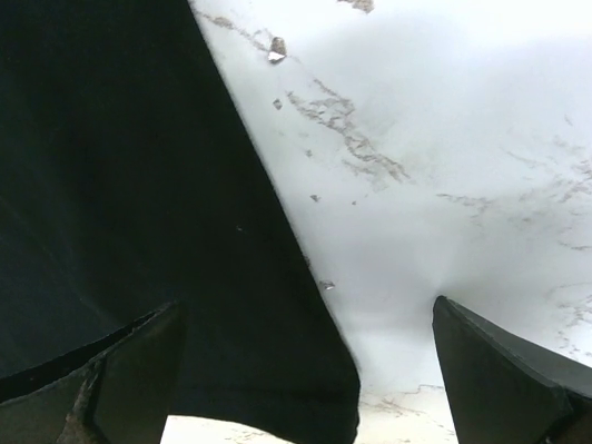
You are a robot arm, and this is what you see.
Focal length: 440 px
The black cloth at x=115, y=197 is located 8.3 centimeters from the end effector's fingertips.
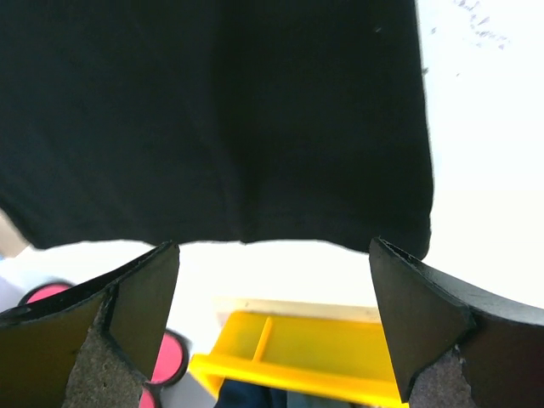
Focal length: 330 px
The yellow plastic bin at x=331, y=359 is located 14.0 centimeters from the end effector's fingertips.
